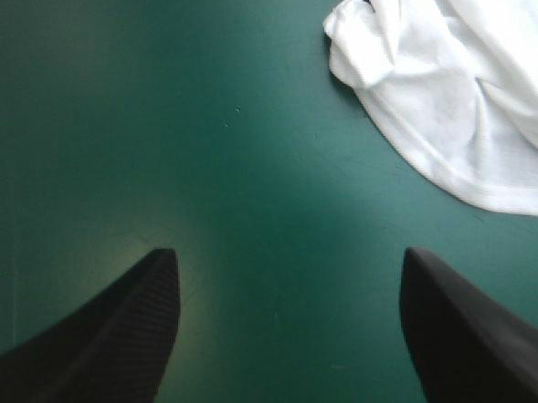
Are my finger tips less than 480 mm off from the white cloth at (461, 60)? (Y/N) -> Y
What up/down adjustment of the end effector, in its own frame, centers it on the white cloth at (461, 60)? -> up: 30 mm
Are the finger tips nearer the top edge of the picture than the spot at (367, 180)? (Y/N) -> N
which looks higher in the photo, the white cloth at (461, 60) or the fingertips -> the white cloth at (461, 60)
